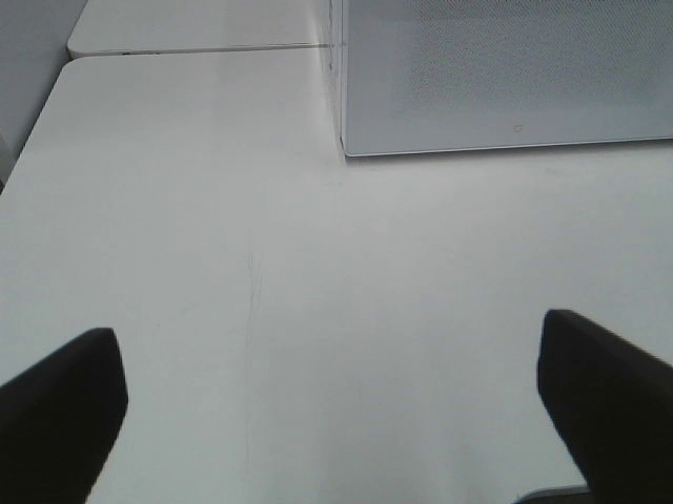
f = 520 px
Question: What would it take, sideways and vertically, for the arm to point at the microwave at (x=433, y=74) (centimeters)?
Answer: 9.7 centimetres to the right, 3.6 centimetres up

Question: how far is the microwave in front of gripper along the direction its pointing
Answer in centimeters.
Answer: 39.6 centimetres

